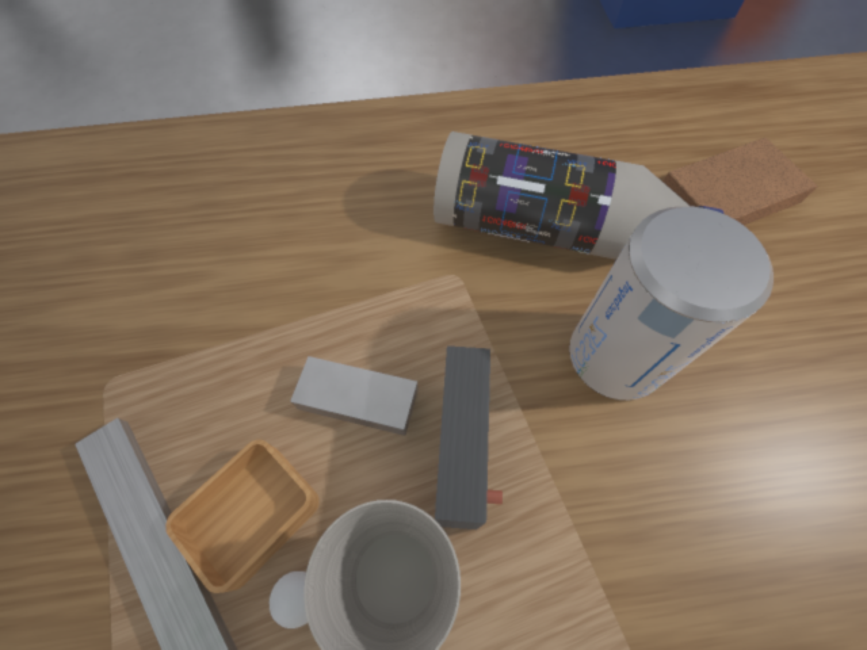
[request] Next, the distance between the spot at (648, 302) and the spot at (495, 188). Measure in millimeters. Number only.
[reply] 145
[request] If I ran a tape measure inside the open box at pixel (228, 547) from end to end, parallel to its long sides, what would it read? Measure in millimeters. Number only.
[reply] 64
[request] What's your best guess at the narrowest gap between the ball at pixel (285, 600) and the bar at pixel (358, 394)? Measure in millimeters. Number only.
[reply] 88
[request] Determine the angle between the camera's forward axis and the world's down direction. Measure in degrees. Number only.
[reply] 27
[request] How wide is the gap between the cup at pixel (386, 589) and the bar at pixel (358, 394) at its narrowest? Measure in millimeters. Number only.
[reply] 55
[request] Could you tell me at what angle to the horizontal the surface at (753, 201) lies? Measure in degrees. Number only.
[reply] 1
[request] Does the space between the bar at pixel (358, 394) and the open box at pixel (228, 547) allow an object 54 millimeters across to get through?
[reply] No.
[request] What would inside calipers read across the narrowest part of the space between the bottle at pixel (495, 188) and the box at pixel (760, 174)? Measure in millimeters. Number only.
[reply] 13
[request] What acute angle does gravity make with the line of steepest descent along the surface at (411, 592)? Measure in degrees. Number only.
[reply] 90
